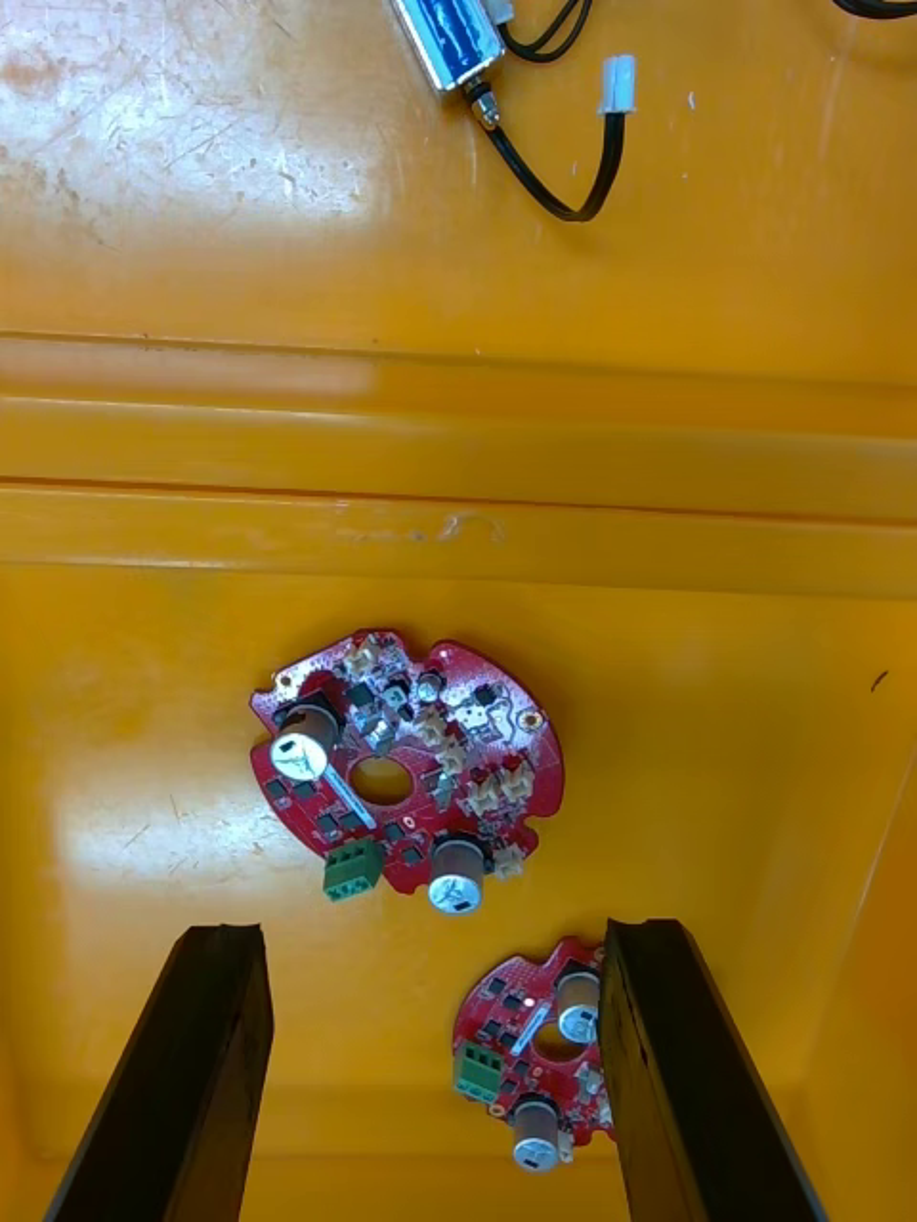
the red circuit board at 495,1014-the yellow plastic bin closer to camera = yellow plastic bin
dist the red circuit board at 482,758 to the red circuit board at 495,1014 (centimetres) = 11
